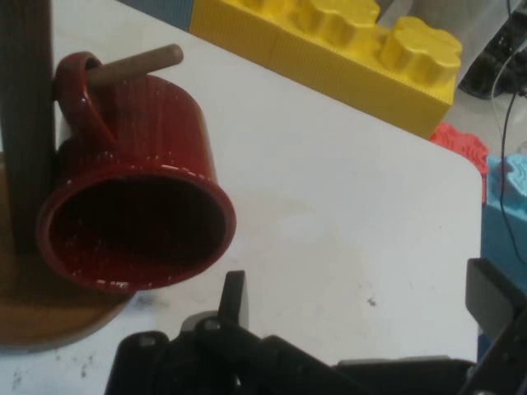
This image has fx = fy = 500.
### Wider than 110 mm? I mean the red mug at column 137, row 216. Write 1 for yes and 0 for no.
0

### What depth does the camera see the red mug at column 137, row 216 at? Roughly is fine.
The depth of the red mug at column 137, row 216 is 33 cm.

